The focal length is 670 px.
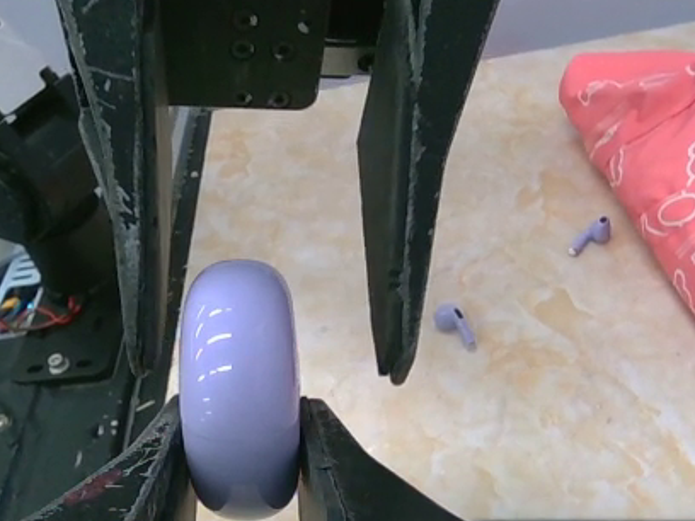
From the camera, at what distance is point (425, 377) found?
1.276ft

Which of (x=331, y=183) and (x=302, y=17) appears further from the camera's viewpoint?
(x=331, y=183)

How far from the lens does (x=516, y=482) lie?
0.333 m

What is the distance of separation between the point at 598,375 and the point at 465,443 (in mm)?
84

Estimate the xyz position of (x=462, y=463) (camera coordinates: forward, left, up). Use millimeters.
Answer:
(344, -59, -105)

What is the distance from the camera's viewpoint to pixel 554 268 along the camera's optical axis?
44.0 centimetres

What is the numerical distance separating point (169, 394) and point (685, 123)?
1.125 ft

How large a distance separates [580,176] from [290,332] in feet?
1.418

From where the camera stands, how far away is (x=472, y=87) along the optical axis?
0.621 metres

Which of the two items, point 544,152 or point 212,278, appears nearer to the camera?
point 212,278

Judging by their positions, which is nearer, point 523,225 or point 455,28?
point 455,28

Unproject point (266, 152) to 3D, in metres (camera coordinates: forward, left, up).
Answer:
(0.594, 0.072, 0.094)

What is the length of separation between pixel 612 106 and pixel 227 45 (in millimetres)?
379

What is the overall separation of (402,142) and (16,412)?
36.8cm

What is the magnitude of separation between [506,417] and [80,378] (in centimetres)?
26.2

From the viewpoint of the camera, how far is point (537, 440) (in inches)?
13.77

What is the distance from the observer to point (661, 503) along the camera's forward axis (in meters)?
0.317

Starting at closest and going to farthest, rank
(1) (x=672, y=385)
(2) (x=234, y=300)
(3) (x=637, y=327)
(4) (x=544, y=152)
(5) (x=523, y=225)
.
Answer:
(2) (x=234, y=300) → (1) (x=672, y=385) → (3) (x=637, y=327) → (5) (x=523, y=225) → (4) (x=544, y=152)

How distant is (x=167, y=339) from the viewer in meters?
0.439

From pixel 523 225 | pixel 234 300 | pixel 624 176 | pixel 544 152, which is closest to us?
pixel 234 300

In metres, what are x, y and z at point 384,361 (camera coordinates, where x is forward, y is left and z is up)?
(0.133, -0.007, -0.020)

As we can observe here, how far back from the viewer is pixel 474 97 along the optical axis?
608 mm

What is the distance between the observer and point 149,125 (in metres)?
0.119
